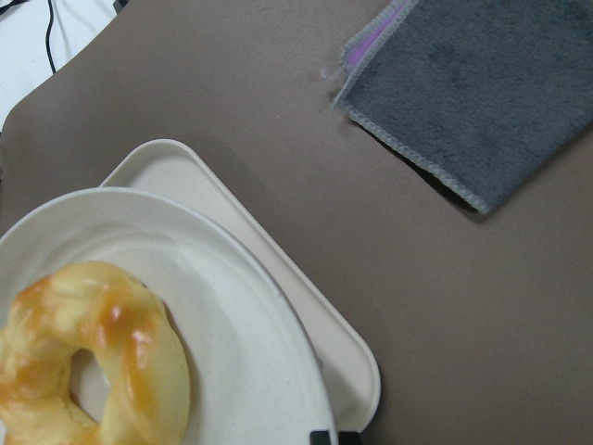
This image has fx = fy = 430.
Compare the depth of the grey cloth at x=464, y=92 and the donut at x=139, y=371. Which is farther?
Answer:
I think the grey cloth.
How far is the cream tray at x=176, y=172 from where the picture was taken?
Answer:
0.287 meters from the camera.
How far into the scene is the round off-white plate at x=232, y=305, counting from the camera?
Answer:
Around 0.188 meters.
